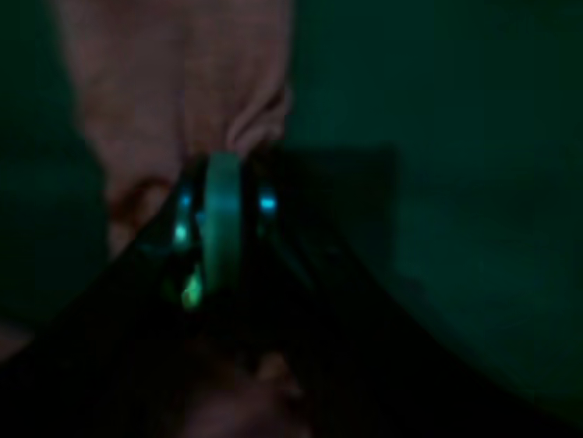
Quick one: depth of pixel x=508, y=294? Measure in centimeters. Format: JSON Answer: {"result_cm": 12.1}
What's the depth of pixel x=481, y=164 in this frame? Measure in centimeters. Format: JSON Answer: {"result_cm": 11.4}
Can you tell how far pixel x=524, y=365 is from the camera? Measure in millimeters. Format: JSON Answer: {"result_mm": 125}
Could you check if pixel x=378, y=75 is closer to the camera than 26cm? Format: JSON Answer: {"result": true}
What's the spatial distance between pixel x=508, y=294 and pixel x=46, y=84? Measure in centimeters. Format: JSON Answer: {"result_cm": 13.9}
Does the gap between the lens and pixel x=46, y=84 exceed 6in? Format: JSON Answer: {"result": false}
